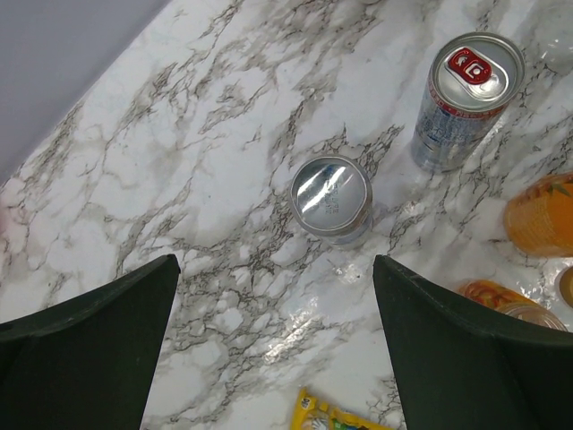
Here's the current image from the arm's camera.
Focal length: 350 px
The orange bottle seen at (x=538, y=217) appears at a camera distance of 247 millimetres.
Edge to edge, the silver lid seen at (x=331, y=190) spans 50 millimetres.
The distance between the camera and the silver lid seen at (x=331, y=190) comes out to 212 millimetres.
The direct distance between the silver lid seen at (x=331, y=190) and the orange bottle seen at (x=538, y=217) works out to 157 millimetres.
